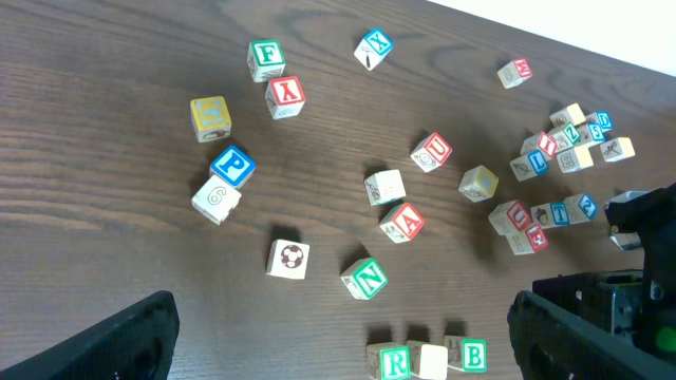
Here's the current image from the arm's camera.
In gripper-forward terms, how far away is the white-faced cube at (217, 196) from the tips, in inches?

7.5 inches

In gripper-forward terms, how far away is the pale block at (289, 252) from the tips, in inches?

7.0 inches

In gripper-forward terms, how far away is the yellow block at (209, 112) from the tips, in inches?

9.4 inches

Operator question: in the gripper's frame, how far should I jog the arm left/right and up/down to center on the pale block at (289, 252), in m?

0.045 meters left and 0.112 meters down

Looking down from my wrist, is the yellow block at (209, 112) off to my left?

yep

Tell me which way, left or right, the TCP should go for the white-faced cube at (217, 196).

left

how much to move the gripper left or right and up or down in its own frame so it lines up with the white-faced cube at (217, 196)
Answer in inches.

4.2 inches left and 2.5 inches down

